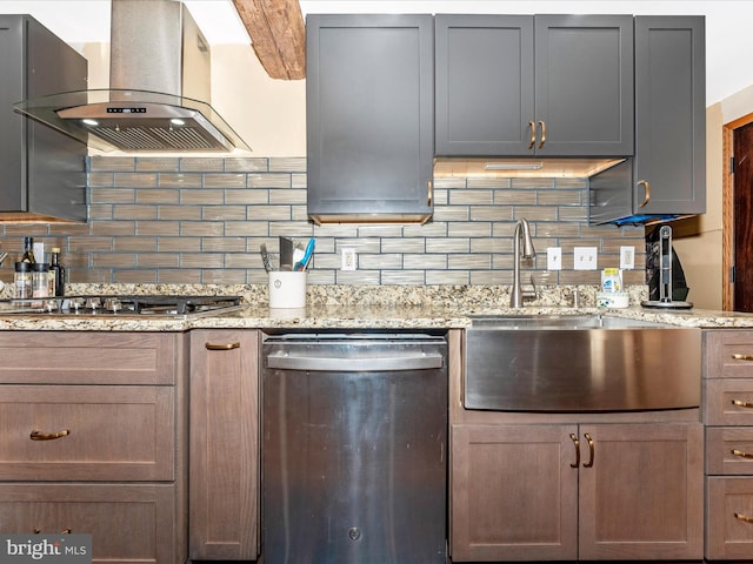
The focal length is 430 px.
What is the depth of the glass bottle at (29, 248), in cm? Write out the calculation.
Endpoints: (31, 236), (28, 263)
Physical size ≈ 12.7 cm
Apparent size = √((31 - 28)² + (263 - 236)²) = 27 px
Depth = focal length · physical size / apparent size = 430 · 12.7 / 27 = 202.3 cm
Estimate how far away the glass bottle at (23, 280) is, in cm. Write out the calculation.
Endpoints: (22, 261), (23, 298)
Physical size ≈ 17.1 cm
Apparent size = √((23 - 22)² + (298 - 261)²) = 37 px
Depth = focal length · physical size / apparent size = 430 · 17.1 / 37 = 198.7 cm
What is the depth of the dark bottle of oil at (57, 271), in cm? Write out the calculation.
Endpoints: (55, 247), (61, 296)
Physical size ≈ 23.8 cm
Apparent size = √((61 - 55)² + (296 - 247)²) = 49 px
Depth = focal length · physical size / apparent size = 430 · 23.8 / 49 = 208.9 cm
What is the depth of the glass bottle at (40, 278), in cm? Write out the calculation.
Endpoints: (41, 263), (41, 298)
Physical size ≈ 16.2 cm
Apparent size = 298 - 263 = 35 px
Depth = focal length · physical size / apparent size = 430 · 16.2 / 35 = 199.0 cm
